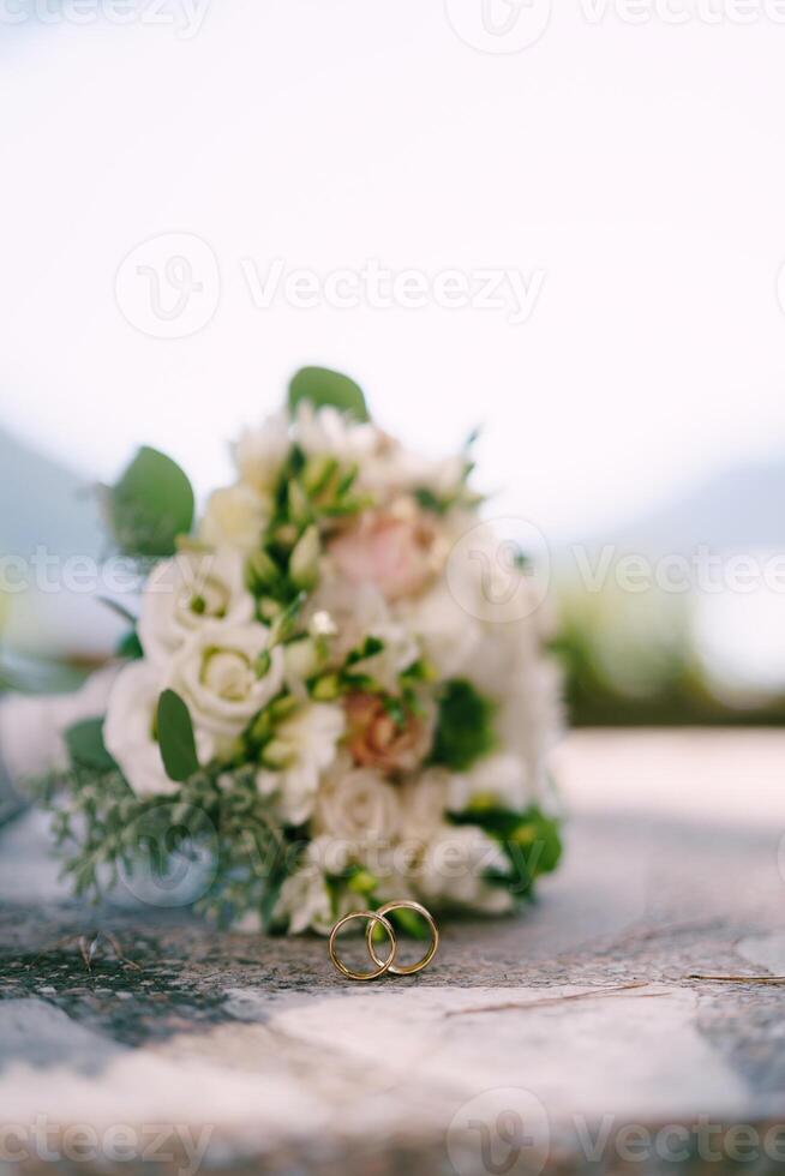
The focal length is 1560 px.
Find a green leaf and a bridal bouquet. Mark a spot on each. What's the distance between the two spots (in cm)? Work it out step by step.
Green leaf: at (150, 505), depth ~ 70.4 cm
Bridal bouquet: at (317, 685), depth ~ 65.7 cm
Offset across the image ~ 11.0 cm
Depth offset = 70.4 - 65.7 = 4.7 cm
Straight-line distance = sqrt(offset across the image**2 + depth offset**2) = sqrt(11.0**2 + 4.7**2) = 12.0 cm
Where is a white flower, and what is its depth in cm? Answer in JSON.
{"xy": [141, 730], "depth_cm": 65.1}
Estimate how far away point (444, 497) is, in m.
0.731
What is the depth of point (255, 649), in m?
0.644
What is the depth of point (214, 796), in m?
0.660
